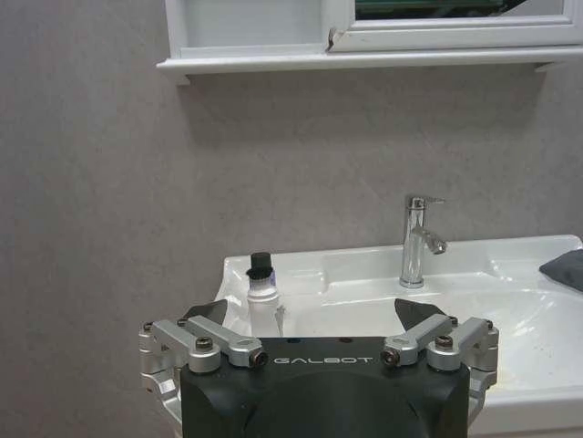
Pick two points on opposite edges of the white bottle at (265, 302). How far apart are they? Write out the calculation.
Actual size ≈ 3.7 cm
Edge pixels: (248, 303), (279, 302)
Size in pixels = sqrt((279 - 248)^2 + (303 - 302)^2) = 31 px
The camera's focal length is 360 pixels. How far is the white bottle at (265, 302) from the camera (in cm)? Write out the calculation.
Distance from the camera = focal length * actual size / size in pixels = 360 * 3.7 / 31 = 43.0 cm
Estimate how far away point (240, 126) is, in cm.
73.7
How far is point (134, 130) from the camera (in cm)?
72.4
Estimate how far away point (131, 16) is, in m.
0.686
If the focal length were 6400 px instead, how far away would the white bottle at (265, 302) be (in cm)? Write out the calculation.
Distance from the camera = focal length * actual size / size in pixels = 6400 * 3.7 / 31 = 763.9 cm
